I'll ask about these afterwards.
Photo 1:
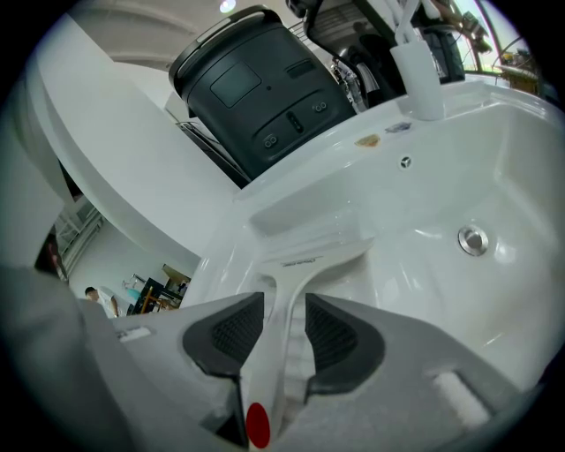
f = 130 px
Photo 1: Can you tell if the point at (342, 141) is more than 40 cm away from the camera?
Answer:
No.
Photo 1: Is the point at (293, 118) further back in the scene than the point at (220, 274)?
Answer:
Yes.
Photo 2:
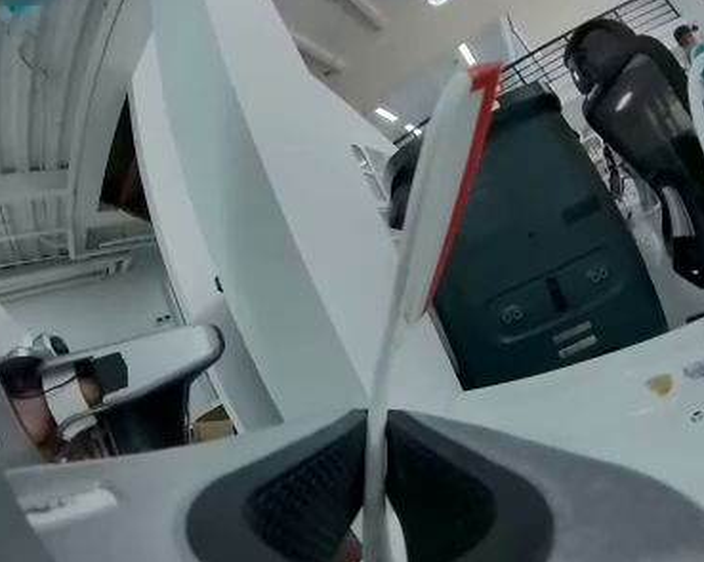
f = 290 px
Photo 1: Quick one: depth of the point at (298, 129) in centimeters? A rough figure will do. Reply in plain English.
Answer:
The point at (298, 129) is at a depth of 43 cm.
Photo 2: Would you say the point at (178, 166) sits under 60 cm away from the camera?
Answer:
No.
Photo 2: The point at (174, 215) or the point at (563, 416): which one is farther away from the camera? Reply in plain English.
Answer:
Between the point at (174, 215) and the point at (563, 416), the one lying at greater depth is the point at (174, 215).
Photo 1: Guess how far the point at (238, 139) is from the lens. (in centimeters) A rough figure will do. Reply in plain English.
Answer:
The point at (238, 139) lies at roughly 45 cm from the camera.
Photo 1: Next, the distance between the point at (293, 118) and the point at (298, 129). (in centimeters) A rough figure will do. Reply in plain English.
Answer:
The distance from the point at (293, 118) to the point at (298, 129) is 4 cm.
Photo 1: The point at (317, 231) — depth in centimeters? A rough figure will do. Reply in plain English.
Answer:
The estimated depth of the point at (317, 231) from the camera is 20 cm.
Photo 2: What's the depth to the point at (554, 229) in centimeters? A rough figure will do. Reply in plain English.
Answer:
The image puts the point at (554, 229) at a depth of 56 cm.
